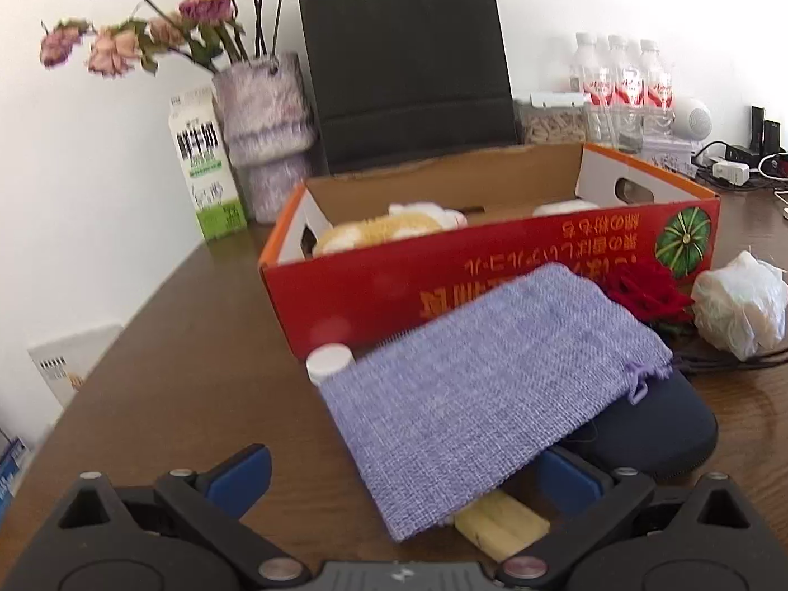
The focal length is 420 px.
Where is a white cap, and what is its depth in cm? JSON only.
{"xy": [326, 359], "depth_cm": 24.9}
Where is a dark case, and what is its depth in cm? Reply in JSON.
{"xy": [654, 434], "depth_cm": 14.1}
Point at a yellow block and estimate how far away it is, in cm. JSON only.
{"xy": [499, 523], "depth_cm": 14.2}
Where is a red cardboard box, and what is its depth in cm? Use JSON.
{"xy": [497, 261], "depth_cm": 24.1}
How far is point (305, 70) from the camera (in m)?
0.505
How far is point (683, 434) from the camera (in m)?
0.137
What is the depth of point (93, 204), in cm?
62.1
